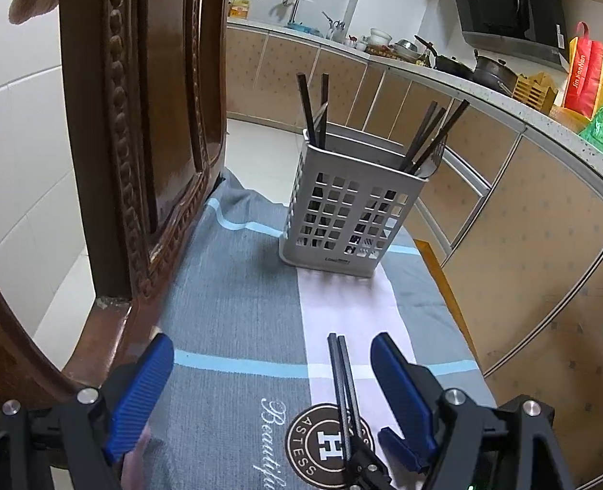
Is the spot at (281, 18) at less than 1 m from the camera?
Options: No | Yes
No
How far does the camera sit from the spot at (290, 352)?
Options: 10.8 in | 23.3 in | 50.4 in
10.8 in
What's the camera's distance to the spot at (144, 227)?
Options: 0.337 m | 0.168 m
0.168 m
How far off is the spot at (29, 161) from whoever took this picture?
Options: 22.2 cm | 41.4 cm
41.4 cm
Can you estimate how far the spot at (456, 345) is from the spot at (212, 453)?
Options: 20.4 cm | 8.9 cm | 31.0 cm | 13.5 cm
31.0 cm
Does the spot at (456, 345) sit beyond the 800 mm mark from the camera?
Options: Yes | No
No
